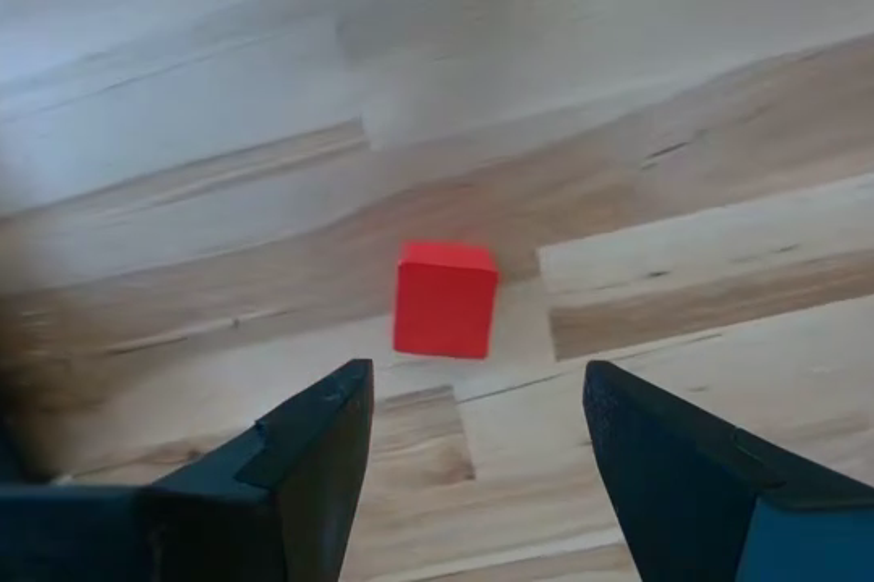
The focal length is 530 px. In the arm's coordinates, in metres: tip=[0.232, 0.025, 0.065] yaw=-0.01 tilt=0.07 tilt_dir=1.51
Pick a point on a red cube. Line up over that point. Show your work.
Red cube: pixel (447, 299)
Going straight down, the gripper lands at: (474, 314)
Gap right in the picture ≈ -0.008 m
Gap up in the picture ≈ 0.005 m
Picture right, in the arm's axes = (cos(yaw), sin(yaw)) = (cos(-0.01), sin(-0.01)) = (1.000, -0.010)
Picture up, in the arm's axes = (-sin(yaw), cos(yaw)) = (0.010, 1.000)
Move = gap right × picture right + gap up × picture up = -0.008 × (1.000, -0.010) + 0.005 × (0.010, 1.000) = (-0.008, 0.005) m
Goal = tip + move = (0.232, 0.025) + (-0.008, 0.005) = (0.224, 0.030) m
Length of the move = √((-0.008)² + 0.005²) = 0.009 m
Lined up before the move (within 0.02 m)? 0.009 < 0.02, so yes
